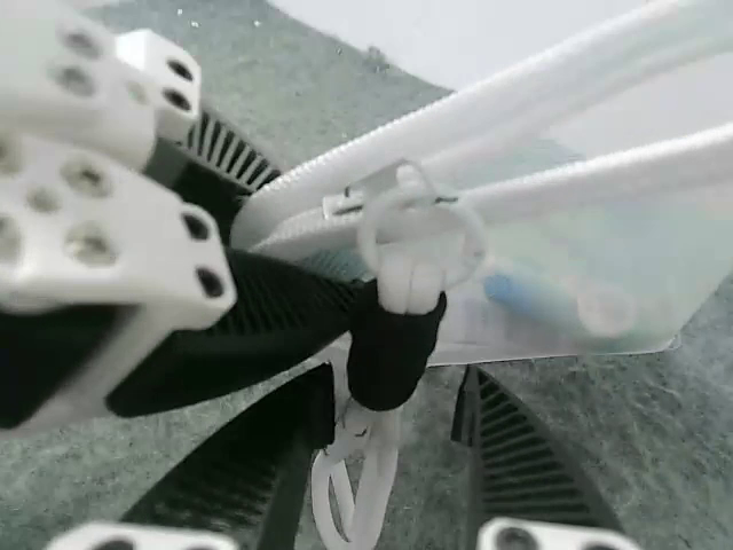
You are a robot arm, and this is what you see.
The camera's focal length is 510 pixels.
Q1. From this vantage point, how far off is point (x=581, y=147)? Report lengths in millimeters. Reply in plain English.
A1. About 463 millimetres.

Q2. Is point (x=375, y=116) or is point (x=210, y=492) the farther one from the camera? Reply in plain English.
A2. Point (x=375, y=116) is more distant.

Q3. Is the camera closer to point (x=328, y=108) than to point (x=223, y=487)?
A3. no

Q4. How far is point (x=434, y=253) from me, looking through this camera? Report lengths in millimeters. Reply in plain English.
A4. The depth is 100 millimetres.

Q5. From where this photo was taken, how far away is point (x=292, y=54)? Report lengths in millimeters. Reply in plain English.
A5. It's 471 millimetres away.

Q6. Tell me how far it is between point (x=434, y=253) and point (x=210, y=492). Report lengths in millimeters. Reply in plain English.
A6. Around 57 millimetres, point to point.

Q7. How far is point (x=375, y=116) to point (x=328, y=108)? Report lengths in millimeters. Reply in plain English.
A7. Approximately 38 millimetres.

